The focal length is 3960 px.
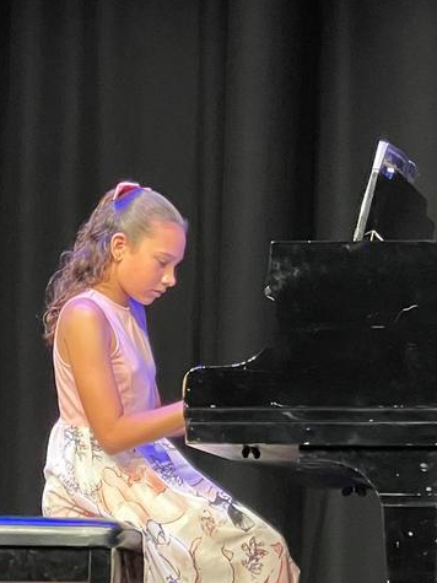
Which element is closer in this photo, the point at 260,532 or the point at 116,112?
the point at 260,532

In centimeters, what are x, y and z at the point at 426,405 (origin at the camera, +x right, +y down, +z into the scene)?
(35, 19, 673)

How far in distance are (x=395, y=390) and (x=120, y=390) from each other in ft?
5.50

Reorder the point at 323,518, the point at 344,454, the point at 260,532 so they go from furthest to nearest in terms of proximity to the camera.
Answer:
the point at 323,518
the point at 260,532
the point at 344,454

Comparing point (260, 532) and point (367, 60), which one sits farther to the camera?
point (367, 60)

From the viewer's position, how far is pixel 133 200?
8503mm

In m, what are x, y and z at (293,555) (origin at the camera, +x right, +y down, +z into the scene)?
(0.19, 0.68, 10.22)

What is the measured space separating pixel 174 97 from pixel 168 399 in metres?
0.90

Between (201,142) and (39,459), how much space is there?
0.97 meters

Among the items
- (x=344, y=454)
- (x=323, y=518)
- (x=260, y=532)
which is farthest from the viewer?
(x=323, y=518)

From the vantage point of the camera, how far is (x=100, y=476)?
27.1 feet

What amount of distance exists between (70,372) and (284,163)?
2235 millimetres

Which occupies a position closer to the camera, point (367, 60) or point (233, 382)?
point (233, 382)

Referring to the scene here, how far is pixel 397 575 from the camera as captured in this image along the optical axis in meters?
6.66

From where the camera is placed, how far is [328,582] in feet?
33.2

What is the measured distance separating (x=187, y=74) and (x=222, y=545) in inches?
123

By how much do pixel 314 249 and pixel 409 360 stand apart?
276 millimetres

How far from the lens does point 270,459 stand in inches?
285

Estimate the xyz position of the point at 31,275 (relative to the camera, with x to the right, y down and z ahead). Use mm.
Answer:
(-509, -44, 10780)

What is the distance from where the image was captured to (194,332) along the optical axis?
10563mm

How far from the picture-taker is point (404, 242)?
684 cm

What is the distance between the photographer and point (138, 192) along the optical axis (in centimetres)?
859

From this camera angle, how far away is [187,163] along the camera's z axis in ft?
35.4
